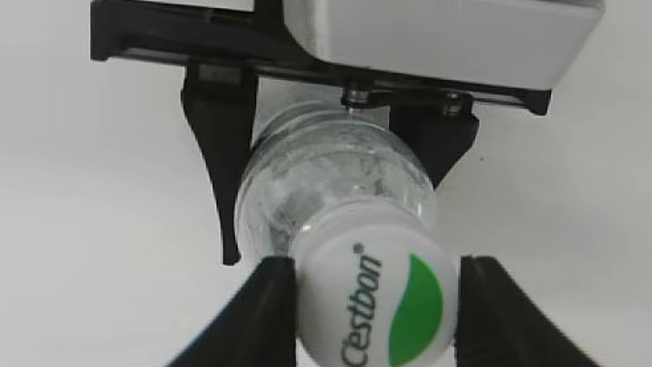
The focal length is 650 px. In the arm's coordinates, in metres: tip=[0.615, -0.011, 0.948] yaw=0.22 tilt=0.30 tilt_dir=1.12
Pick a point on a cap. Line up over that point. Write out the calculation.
Cap: pixel (379, 303)
Where the gripper would land: (379, 306)
Error right in the image ~ -0.004 m
Error up in the image ~ 0.007 m
Image right, in the arm's axes = (cos(yaw), sin(yaw)) = (cos(0.22), sin(0.22)) = (0.976, 0.218)
Image up, in the arm's axes = (-sin(yaw), cos(yaw)) = (-0.218, 0.976)
Move = error right * image right + error up * image up = -0.004 * (0.976, 0.218) + 0.007 * (-0.218, 0.976) = (-0.005, 0.006) m
Goal = tip + move = (0.615, -0.011) + (-0.005, 0.006) = (0.610, -0.005) m
Length of the move = sqrt((-0.005)**2 + 0.006**2) = 0.008 m
Lined up to begin with (within 0.02 m)? 0.008 < 0.02, so yes
